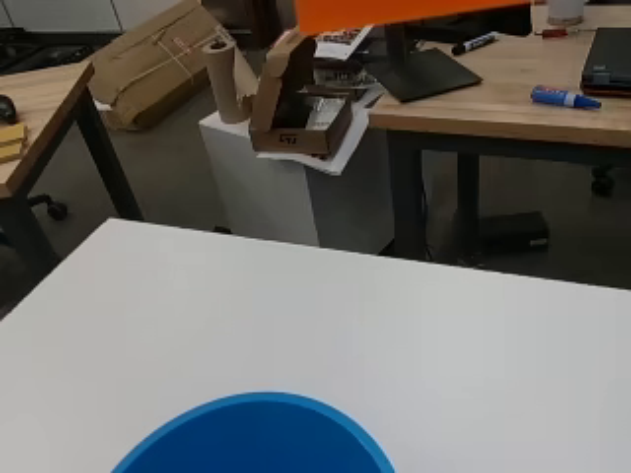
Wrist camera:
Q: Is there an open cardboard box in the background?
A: Yes, there is.
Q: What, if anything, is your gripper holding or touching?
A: No object can be seen held or touched by my gripper in this view.
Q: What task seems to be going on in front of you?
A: Unclear; possibly tabletop manipulation.
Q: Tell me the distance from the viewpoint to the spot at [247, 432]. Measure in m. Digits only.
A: 0.358
